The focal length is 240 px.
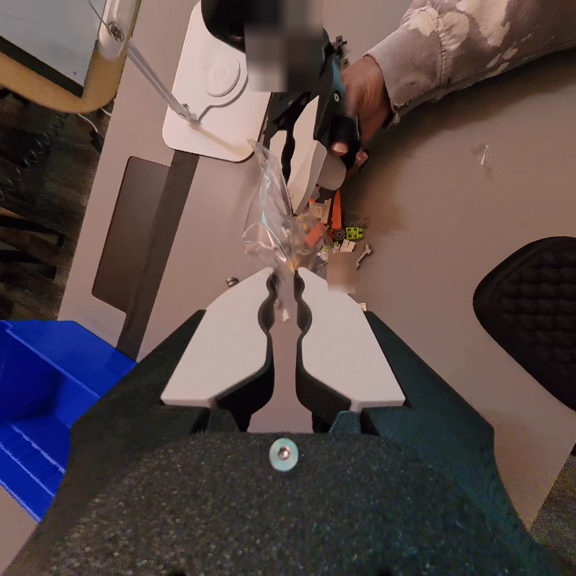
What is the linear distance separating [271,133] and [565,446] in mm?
448

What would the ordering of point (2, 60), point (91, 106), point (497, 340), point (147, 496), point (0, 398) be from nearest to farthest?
point (147, 496)
point (2, 60)
point (91, 106)
point (497, 340)
point (0, 398)

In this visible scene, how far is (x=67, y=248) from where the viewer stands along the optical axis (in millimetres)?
1433

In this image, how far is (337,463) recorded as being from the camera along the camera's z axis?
48mm

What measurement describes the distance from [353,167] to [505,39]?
0.524 ft

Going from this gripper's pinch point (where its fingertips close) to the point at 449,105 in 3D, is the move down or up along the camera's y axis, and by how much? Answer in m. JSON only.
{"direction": "up", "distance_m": 0.205}

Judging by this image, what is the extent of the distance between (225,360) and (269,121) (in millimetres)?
252

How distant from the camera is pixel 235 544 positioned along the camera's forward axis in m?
0.04

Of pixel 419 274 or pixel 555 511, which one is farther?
pixel 555 511

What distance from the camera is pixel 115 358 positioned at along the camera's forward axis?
0.40 metres

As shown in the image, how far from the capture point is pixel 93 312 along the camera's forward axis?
437mm

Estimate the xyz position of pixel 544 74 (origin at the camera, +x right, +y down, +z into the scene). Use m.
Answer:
(0.275, -0.229, 0.259)

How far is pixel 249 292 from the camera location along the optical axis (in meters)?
0.10

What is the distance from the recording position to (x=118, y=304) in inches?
16.63

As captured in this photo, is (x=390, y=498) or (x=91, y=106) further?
(x=91, y=106)

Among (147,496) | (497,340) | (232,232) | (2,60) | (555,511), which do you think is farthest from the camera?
(555,511)

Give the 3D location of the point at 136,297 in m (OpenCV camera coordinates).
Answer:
(-0.258, 0.016, 0.412)

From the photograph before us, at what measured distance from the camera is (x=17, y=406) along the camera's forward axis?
16.81 inches

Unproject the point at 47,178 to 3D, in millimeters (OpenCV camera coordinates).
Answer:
(-1462, -668, 1469)

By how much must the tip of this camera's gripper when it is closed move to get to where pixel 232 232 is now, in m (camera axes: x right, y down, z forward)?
(-0.083, -0.073, 0.219)

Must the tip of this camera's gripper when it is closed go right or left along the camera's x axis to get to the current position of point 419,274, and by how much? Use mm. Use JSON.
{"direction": "right", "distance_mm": 162}

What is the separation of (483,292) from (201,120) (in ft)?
1.47

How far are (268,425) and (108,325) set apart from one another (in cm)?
32.9

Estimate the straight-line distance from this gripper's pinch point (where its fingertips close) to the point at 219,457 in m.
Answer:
0.10

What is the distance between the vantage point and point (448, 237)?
0.29 m

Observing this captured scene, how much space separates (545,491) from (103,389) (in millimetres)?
530

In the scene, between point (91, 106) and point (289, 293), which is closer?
point (289, 293)
